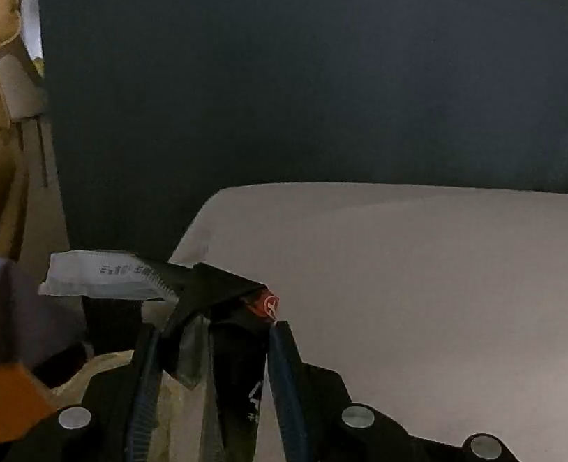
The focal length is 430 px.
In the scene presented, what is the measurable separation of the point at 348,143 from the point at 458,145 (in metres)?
0.115

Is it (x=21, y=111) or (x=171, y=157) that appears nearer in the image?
(x=171, y=157)

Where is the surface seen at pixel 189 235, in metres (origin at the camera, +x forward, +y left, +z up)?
(0.394, 0.087, -0.004)

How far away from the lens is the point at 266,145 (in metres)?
0.381

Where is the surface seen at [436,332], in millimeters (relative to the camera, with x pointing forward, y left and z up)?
(190, -72, -46)

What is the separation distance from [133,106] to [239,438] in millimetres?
323

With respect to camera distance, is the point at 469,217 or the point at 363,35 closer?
the point at 469,217

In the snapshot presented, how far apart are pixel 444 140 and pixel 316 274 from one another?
24.3cm

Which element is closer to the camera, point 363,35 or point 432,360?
point 432,360

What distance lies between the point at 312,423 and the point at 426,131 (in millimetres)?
362

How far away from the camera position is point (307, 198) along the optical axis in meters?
0.324

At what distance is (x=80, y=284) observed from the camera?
0.135 m

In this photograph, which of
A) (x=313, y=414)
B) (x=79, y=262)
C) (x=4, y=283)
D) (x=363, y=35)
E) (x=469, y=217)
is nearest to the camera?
(x=313, y=414)

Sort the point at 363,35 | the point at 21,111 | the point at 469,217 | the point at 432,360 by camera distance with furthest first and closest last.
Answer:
the point at 21,111
the point at 363,35
the point at 469,217
the point at 432,360

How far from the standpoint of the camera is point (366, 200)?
0.313 metres

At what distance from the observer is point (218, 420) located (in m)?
0.100

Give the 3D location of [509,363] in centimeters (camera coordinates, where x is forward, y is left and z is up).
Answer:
(17.8, -10.9, -6.1)

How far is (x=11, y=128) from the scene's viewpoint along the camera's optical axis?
2.982 ft

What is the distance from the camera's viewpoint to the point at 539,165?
1.362ft

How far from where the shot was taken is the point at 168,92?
13.80 inches

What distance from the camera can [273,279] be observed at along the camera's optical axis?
0.225 m

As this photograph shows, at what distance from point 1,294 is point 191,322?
426 mm

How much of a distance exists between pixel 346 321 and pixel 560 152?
38.1cm
